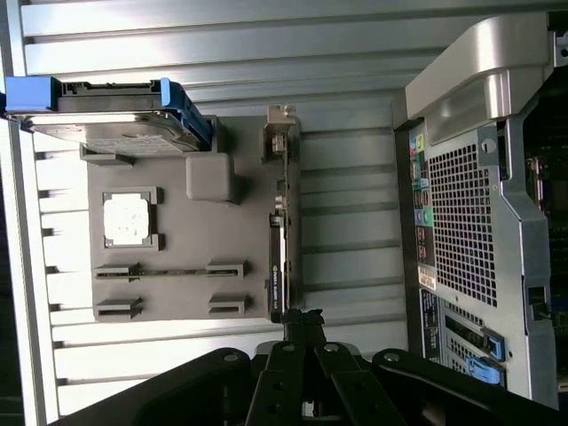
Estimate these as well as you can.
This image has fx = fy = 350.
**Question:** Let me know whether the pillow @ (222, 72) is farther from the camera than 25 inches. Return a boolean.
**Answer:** No pillow in view

**Question:** Locate a silver metal bracket with one point.
**Answer:** (280, 140)

